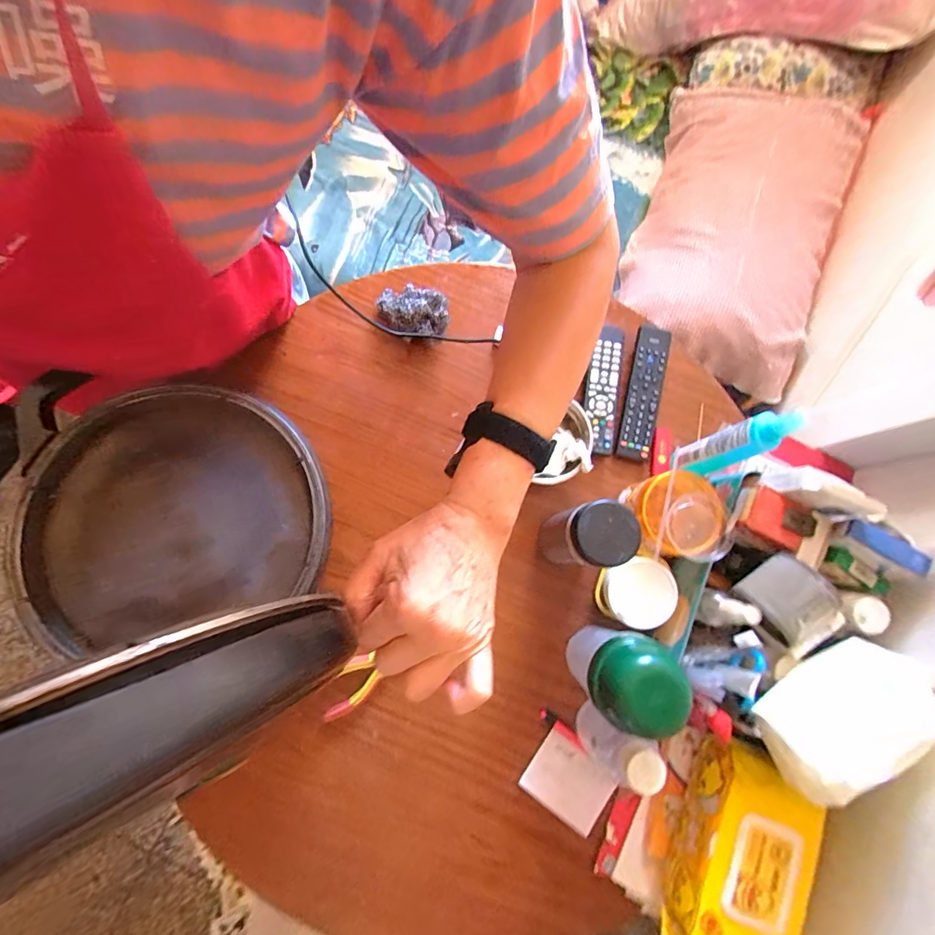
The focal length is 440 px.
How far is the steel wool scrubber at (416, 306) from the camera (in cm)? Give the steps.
Edges: (375, 301), (449, 318)
Physical size across the line of sight ≈ 10.7 cm
Size in the image = √((449 − 375)² + (318 − 301)²) = 76 px
Distance = focal length × physical size ÷ size in the image = 440 × 10.7 ÷ 76 = 61.9 cm
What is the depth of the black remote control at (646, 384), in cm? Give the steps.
Edges: (656, 326), (630, 460)
Physical size across the line of sight ≈ 19.2 cm
Size in the image = √((656 − 630)² + (460 − 326)²) = 136 px
Distance = focal length × physical size ÷ size in the image = 440 × 19.2 ÷ 136 = 62.1 cm
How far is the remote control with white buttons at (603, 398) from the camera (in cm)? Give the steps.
Edges: (607, 324), (595, 455)
Physical size across the line of sight ≈ 18.4 cm
Size in the image = √((607 − 595)² + (455 − 324)²) = 132 px
Distance = focal length × physical size ÷ size in the image = 440 × 18.4 ÷ 132 = 61.3 cm
